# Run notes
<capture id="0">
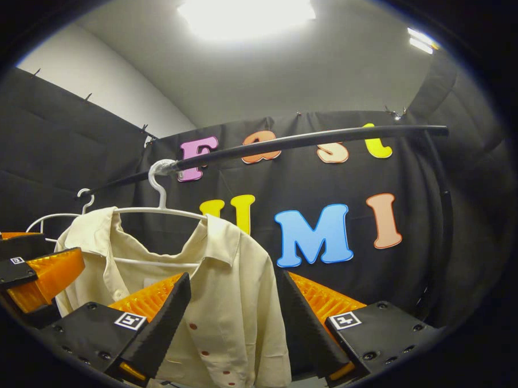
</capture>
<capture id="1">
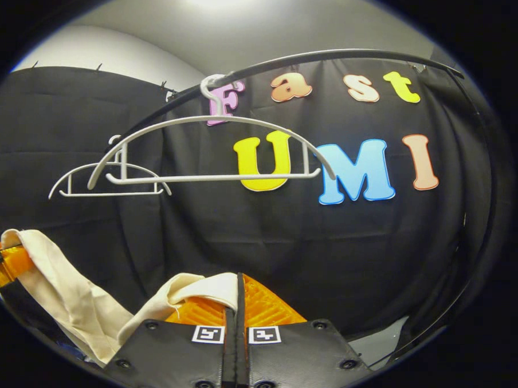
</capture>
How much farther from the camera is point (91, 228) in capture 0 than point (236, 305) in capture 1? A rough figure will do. 0.09 m
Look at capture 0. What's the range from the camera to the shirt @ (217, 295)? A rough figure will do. 0.24 m
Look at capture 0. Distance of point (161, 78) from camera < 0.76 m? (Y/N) N
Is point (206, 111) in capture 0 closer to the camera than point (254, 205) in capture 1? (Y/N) N
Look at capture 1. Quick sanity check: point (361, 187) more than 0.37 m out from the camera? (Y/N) Y
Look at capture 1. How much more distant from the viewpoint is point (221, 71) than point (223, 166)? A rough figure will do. 1.26 m
